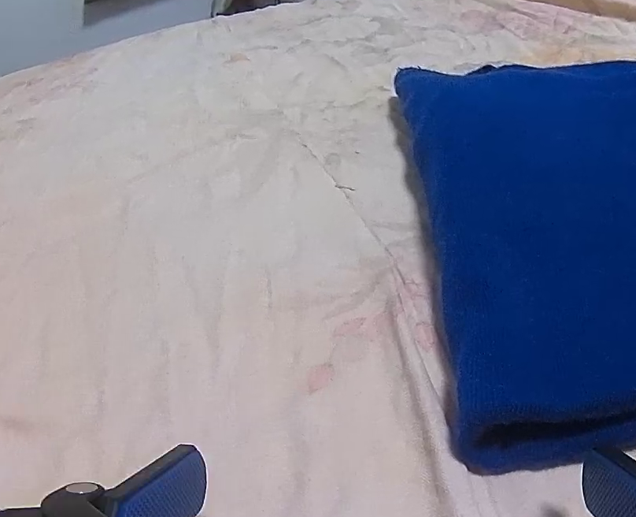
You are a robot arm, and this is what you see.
I want the one farther from the camera, point [555, 195] or point [221, 118]. Format: JSON
Answer: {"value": "point [221, 118]"}
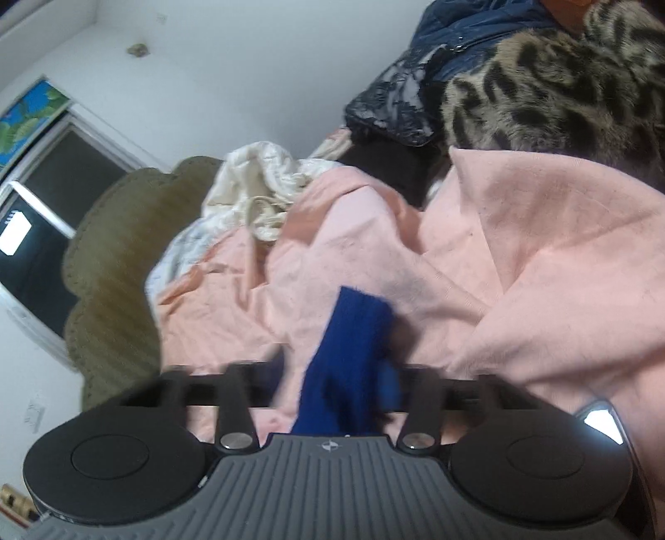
I want the one farther from the camera, point [297, 17] or point [195, 31]. Format: JSON
Answer: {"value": "point [195, 31]"}
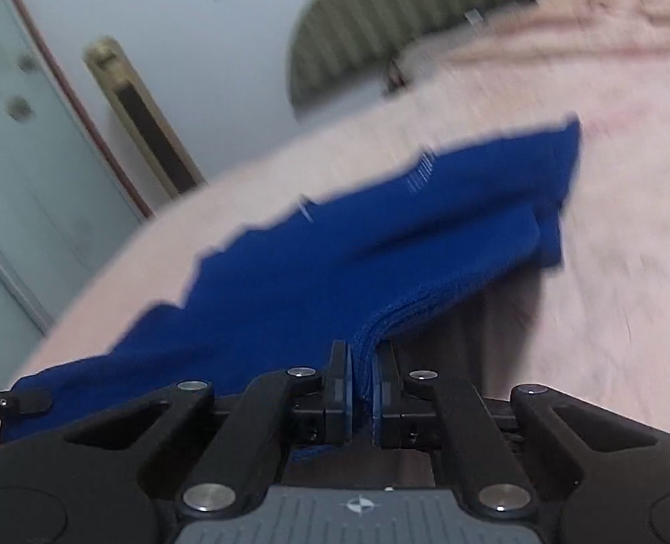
I want the one farther from the camera, point [46, 324] or point [497, 93]. Format: JSON
Answer: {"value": "point [46, 324]"}
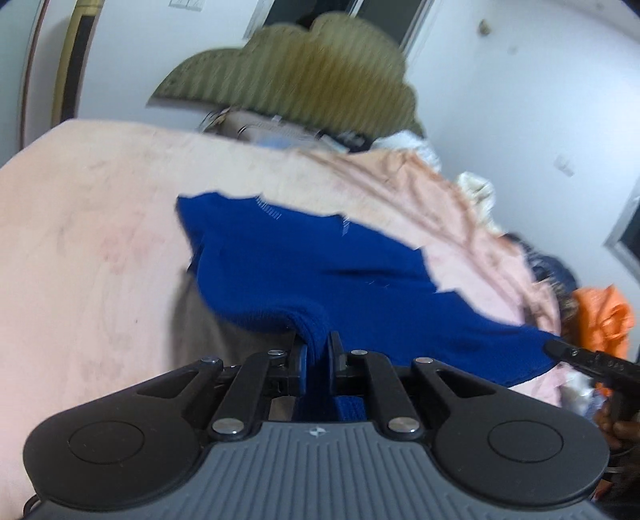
I want the one farther from the camera, point [281, 34] or point [327, 192]. Format: JSON
Answer: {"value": "point [281, 34]"}
